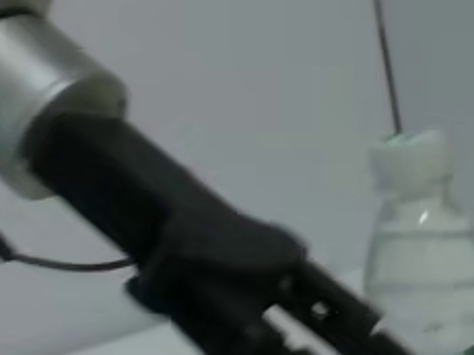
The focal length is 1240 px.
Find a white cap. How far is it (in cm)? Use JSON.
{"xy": [411, 164], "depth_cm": 50.2}
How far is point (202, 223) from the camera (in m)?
0.468
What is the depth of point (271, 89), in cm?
103.0
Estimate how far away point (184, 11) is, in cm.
99.1
